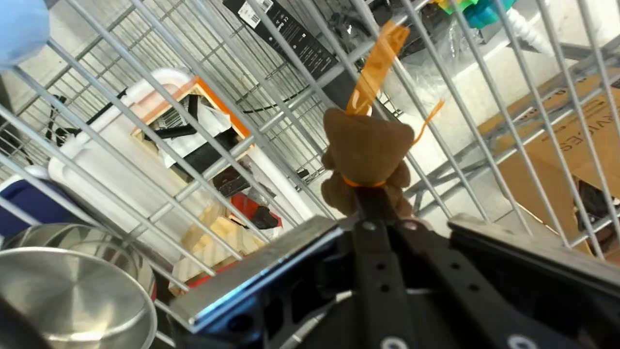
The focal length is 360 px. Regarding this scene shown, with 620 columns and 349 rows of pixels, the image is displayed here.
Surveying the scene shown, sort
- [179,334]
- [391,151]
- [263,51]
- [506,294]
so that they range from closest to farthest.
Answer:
[179,334]
[506,294]
[391,151]
[263,51]

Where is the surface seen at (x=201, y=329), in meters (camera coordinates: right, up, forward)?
(-0.025, -0.035, 0.081)

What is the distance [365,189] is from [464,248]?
2.17 inches

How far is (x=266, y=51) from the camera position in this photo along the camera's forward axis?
75.4 cm

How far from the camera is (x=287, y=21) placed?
59.8 cm

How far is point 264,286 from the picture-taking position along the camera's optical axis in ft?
0.312

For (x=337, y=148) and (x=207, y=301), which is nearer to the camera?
(x=207, y=301)

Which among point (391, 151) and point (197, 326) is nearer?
point (197, 326)

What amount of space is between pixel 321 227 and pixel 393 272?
34 mm

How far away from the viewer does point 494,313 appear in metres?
0.077

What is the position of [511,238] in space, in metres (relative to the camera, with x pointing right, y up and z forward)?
(0.067, -0.021, 0.119)

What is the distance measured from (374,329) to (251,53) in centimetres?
75.5

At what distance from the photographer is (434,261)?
0.098 m

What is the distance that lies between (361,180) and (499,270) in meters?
0.071

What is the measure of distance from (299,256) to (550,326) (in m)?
0.073

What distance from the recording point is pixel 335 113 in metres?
0.161

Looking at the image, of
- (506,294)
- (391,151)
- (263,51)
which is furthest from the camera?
(263,51)

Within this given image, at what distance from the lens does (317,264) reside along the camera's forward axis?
0.115 metres

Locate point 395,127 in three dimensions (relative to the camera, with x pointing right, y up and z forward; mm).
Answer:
(38, 21, 159)

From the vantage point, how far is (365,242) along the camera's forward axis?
11.4 cm

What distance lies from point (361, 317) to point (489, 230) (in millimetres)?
70

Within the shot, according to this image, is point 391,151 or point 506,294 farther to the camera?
point 391,151

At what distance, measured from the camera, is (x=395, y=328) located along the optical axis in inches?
2.84
